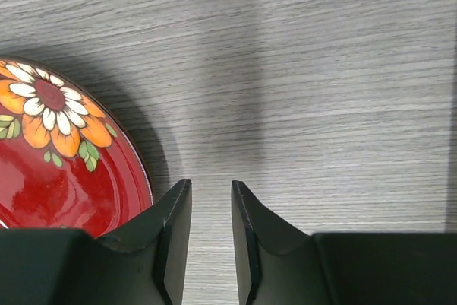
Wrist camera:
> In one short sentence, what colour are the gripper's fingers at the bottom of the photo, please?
The gripper's fingers are black.
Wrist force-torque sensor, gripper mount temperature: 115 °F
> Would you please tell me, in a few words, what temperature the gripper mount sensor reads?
It reads 115 °F.
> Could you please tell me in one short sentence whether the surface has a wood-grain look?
Yes, the surface has a wood-grain look.
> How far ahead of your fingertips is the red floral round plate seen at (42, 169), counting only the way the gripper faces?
approximately 2.5 centimetres
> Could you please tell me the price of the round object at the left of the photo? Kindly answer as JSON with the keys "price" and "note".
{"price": null, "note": "The price can't be told from the photo."}
